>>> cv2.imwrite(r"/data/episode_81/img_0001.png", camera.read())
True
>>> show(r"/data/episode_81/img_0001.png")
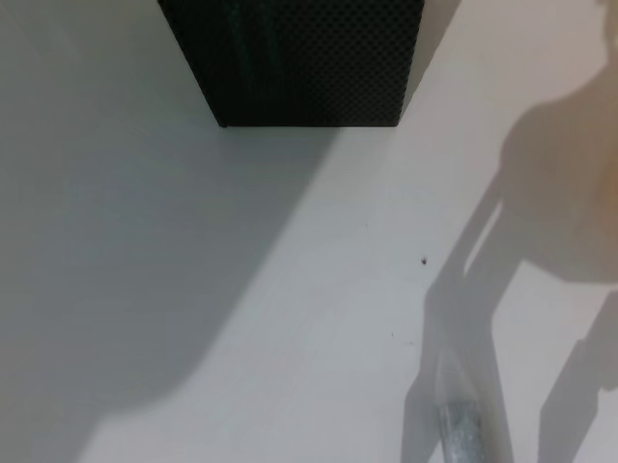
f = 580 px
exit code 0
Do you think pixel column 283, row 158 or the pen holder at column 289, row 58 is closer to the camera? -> The pen holder at column 289, row 58.
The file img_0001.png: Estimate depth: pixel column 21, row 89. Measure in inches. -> About 9.5 in.
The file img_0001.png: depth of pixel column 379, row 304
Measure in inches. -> About 8.3 in.
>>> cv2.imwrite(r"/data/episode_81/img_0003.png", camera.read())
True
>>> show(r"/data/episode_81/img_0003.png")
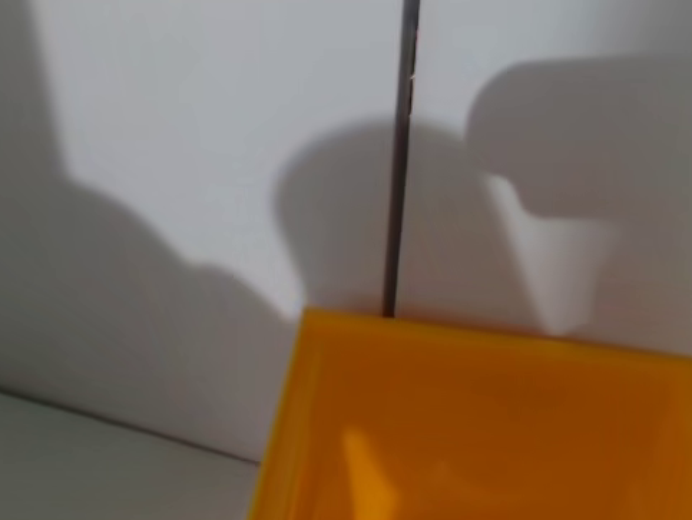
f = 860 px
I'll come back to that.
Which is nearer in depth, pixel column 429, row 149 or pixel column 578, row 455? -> Pixel column 429, row 149.
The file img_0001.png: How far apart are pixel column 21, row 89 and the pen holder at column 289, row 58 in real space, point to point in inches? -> About 5.0 in.
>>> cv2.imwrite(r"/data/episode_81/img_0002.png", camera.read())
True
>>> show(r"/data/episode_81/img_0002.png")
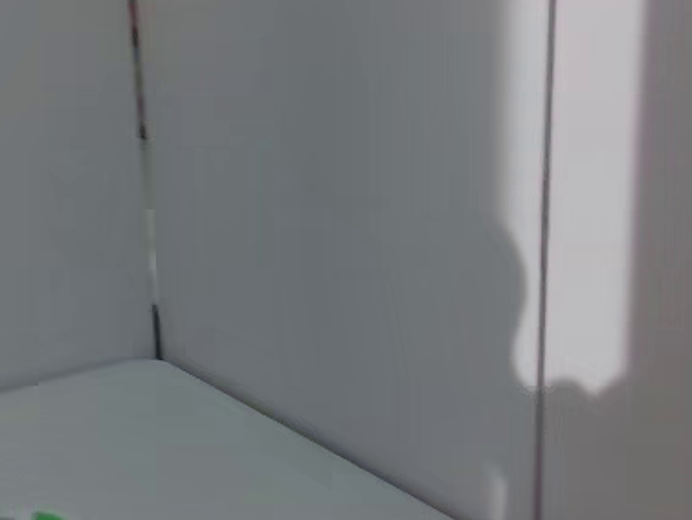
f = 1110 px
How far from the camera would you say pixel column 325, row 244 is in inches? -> About 27.7 in.
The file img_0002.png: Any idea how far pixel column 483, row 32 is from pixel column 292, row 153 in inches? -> About 7.5 in.
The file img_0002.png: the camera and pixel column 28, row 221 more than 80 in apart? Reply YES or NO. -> NO.
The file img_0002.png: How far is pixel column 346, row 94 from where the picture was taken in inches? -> About 25.9 in.
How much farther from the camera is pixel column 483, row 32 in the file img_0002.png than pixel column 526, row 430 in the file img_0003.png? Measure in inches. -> 9.1 in.
